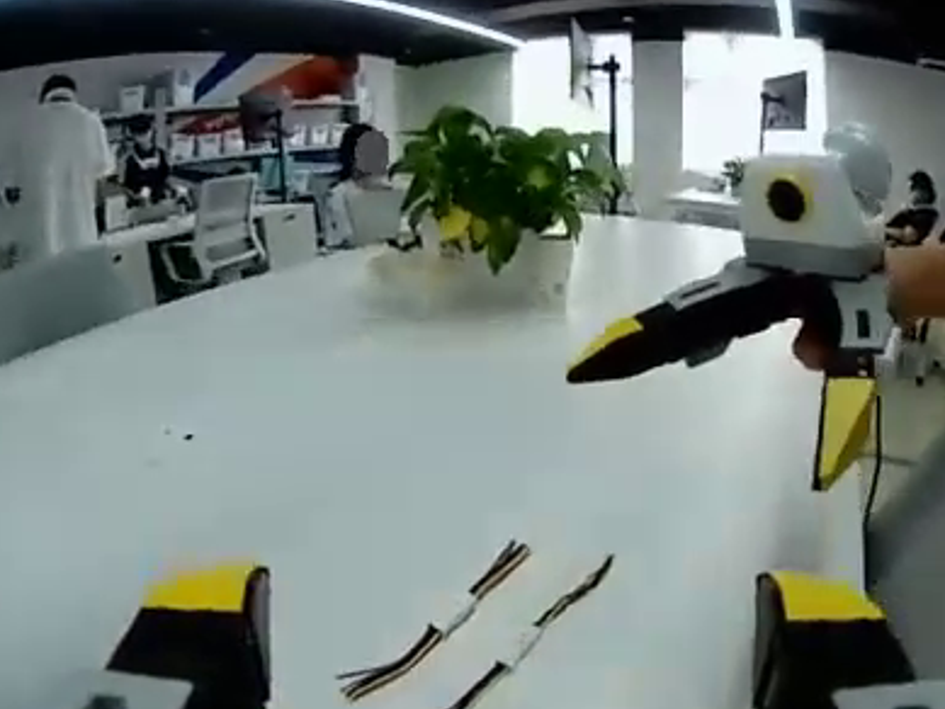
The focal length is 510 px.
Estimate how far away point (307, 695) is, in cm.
20.7
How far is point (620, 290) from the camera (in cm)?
96.3
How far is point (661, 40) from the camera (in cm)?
505.4
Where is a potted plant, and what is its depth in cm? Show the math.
Location: (499, 185)
Edges: (484, 289), (517, 129)
Size in the image = sqrt((517 - 484)^2 + (289 - 129)^2) = 163 px
Real size ≈ 26.4 cm
Depth = focal length * real size / size in the image = 510 * 26.4 / 163 = 82.6 cm
